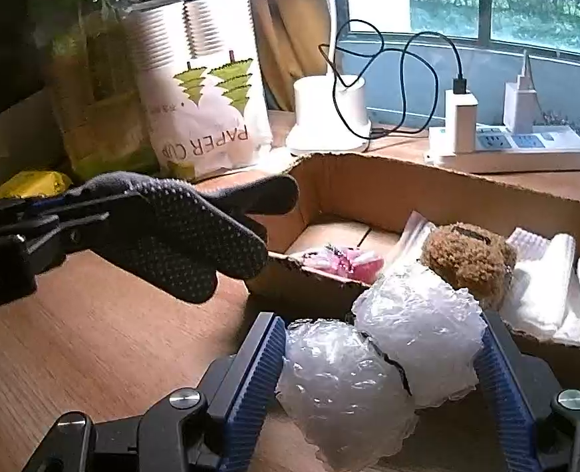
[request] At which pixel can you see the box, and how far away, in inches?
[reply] (450, 183), 11.7 in
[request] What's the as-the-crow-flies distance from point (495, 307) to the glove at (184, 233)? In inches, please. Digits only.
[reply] 6.5
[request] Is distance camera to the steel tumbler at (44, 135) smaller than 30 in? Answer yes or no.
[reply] Steel tumbler not found
